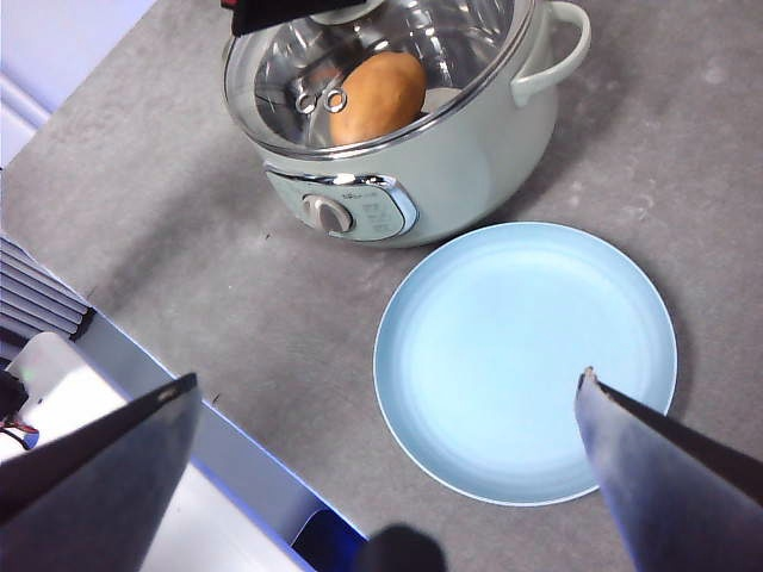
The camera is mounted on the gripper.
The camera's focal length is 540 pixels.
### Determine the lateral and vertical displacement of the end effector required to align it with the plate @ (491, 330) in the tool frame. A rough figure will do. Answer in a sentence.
The sideways and vertical offset from the gripper's axis to the plate @ (491, 330) is 8 cm right and 10 cm down.

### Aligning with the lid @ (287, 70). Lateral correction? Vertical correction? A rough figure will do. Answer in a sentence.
To line the gripper up with the lid @ (287, 70), it should move 9 cm left and 8 cm up.

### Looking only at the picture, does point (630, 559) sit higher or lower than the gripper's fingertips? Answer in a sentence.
In the picture, point (630, 559) appears lower than the gripper's fingertips.

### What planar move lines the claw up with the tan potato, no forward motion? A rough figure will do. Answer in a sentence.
Relative to where the gripper currently aims, the tan potato lies 0 cm left and 6 cm up.

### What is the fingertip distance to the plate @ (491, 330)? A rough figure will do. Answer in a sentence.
The gap from the gripper tips to the plate is around 27 cm.

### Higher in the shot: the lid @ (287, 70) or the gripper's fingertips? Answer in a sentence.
The lid @ (287, 70) is higher in the shot.

